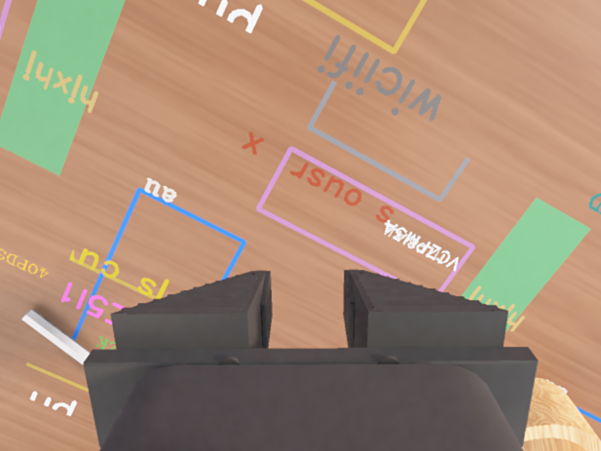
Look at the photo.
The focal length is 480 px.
[request] So is point [230, 6] further from the camera than 44cm, would you say? (Y/N)
[reply] N
[request] Depth to the hex key at [56, 335], please. Tell me briefly.
[reply] I'd estimate 25.3cm.
[request] Which of point [8, 352] and point [97, 8] is at the greater distance from the camera? Tell me briefly.
[reply] I think point [8, 352].
[request] What is the depth value of point [167, 138]? Tell me briefly.
[reply] The camera is 22.1cm from point [167, 138].
